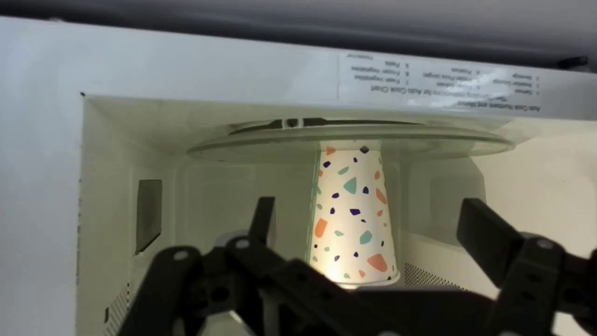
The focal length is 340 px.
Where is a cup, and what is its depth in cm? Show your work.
Location: (352, 215)
Endpoints: (312, 217), (388, 210)
Apparent size = √((388 − 312)² + (217 − 210)²) = 76 px
True size ≈ 6.4 cm
Depth = focal length × true size / apparent size = 340 × 6.4 / 76 = 28.6 cm
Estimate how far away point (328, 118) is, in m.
0.189
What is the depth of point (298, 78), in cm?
16.3
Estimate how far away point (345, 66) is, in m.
0.169
